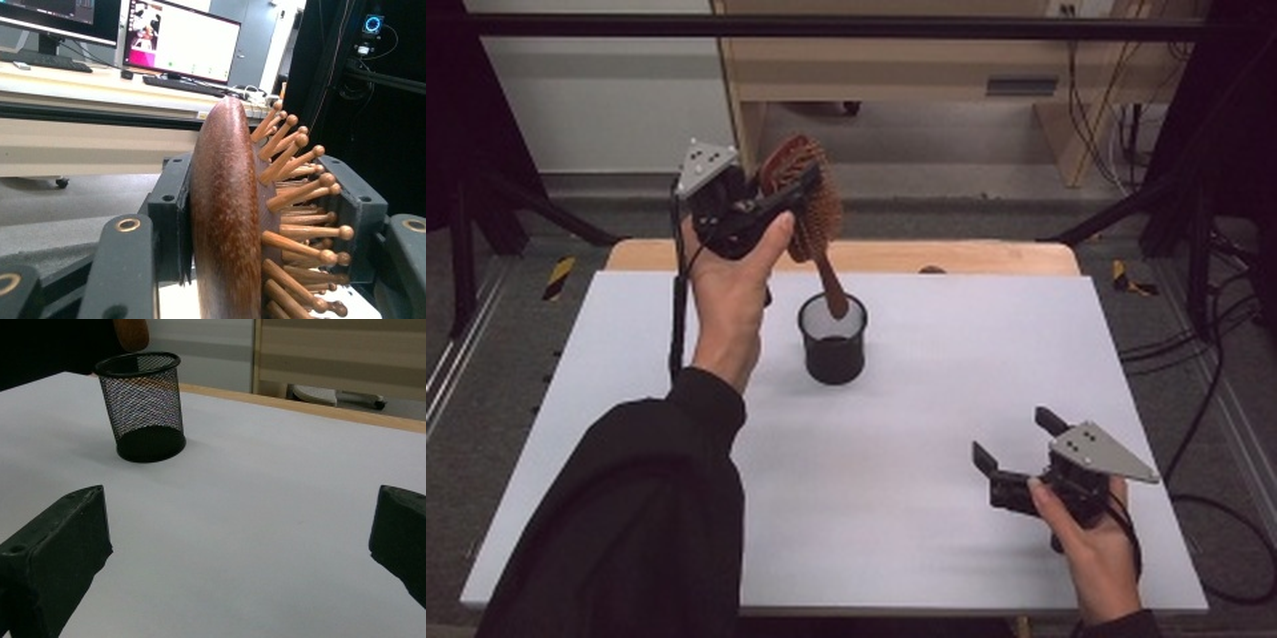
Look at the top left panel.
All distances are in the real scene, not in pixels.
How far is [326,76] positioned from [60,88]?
107.5 cm

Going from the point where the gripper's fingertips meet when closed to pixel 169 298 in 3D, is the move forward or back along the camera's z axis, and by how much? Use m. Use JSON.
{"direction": "forward", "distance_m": 0.342}

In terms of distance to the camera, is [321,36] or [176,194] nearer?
[176,194]

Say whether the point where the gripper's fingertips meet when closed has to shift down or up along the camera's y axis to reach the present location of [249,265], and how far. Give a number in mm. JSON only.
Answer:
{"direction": "down", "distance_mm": 17}

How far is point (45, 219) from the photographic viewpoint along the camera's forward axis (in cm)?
145.5

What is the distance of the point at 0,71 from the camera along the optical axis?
1.031 m

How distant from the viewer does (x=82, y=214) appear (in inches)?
61.20

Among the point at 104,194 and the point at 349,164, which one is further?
the point at 104,194

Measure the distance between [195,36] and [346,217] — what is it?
1643 millimetres

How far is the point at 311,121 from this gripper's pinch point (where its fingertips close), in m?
1.297

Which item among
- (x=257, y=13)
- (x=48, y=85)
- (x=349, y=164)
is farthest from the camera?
(x=257, y=13)

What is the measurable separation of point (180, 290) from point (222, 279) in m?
0.450

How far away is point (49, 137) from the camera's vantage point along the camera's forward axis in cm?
118.8

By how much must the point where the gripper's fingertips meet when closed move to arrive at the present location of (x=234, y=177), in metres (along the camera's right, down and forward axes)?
(-0.008, -0.003, -0.039)

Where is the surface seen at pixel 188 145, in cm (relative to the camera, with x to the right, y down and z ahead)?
(-12.5, -7.1, 148.7)

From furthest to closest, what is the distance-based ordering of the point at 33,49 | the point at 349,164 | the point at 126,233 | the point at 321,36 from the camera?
the point at 33,49 > the point at 349,164 > the point at 321,36 > the point at 126,233

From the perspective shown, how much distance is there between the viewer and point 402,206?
1174 millimetres

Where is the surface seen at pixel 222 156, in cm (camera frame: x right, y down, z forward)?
(0.3, -0.1, 7.8)

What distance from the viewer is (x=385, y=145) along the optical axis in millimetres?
1228

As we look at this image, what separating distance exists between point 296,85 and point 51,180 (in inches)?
59.79

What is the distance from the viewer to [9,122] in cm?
110.2

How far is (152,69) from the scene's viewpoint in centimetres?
156.1

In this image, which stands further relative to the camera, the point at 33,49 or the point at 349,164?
the point at 33,49

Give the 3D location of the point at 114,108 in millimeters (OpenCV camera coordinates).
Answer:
(-399, -209, 1194)

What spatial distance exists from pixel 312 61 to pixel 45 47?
128.2cm

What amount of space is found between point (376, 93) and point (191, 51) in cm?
96.1

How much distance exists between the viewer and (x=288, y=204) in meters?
0.091
